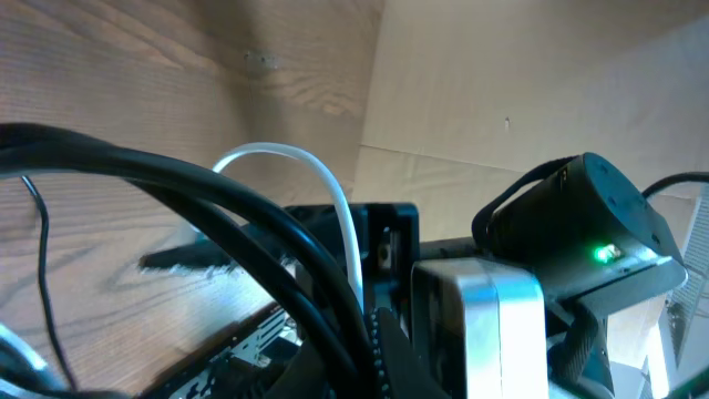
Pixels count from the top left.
Of the surface at (x=644, y=320) and the surface at (x=297, y=302), the one farther from the camera is the surface at (x=644, y=320).
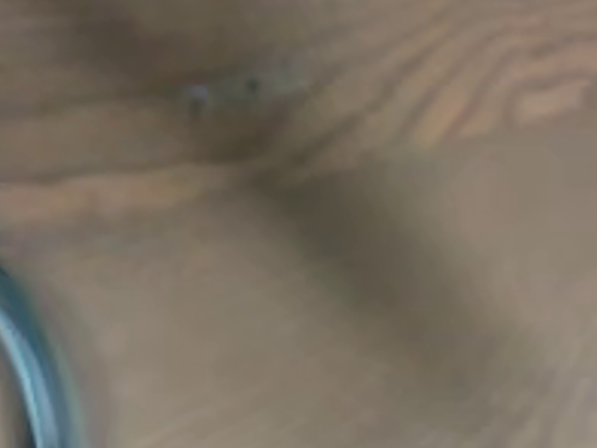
Of the surface at (x=47, y=236) and the surface at (x=266, y=163), the one farther from the camera is the surface at (x=266, y=163).
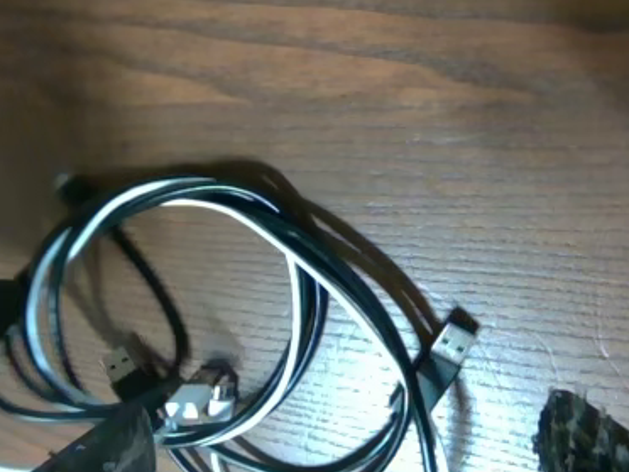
Of the surface at (x=416, y=342) and the surface at (x=526, y=31), the one farther from the camera is the surface at (x=416, y=342).
